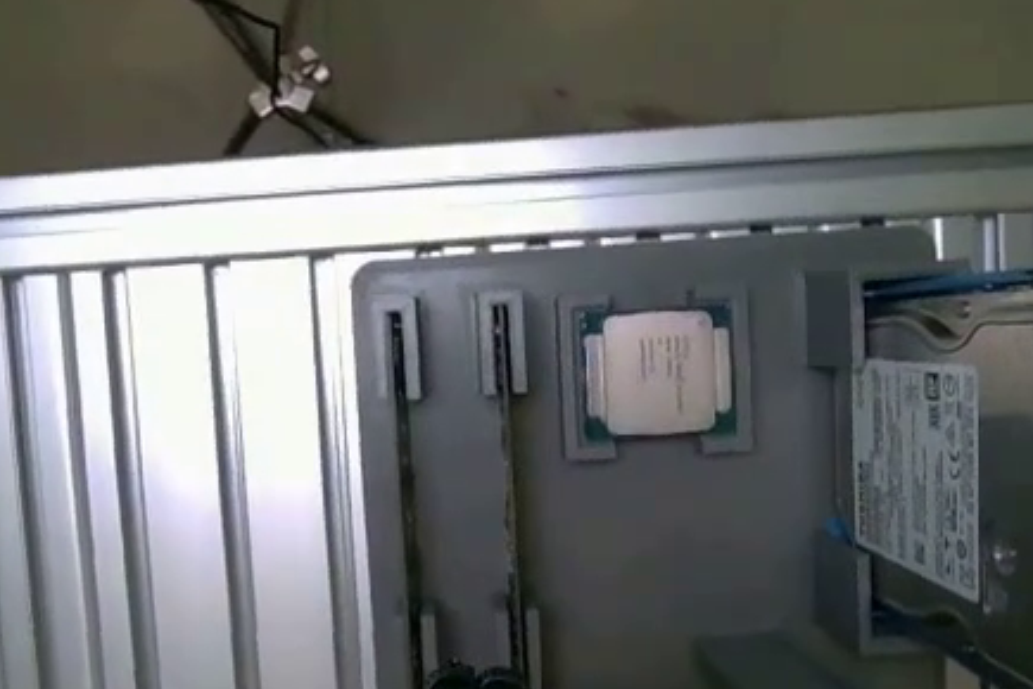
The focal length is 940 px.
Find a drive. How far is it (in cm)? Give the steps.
Pixel: (996, 478)
Edge pixels: (1000, 274), (1000, 687)
Apparent size = 687 - 274 = 413 px
True size: about 10.4 cm
Depth = focal length * true size / apparent size = 940 * 10.4 / 413 = 23.7 cm
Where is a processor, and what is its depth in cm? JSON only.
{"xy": [656, 369], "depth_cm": 31.9}
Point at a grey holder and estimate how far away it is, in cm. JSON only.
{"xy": [651, 573], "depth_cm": 33.8}
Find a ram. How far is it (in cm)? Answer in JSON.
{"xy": [509, 478], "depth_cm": 33.1}
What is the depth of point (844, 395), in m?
0.316
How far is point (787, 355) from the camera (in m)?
0.329
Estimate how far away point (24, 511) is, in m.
0.360
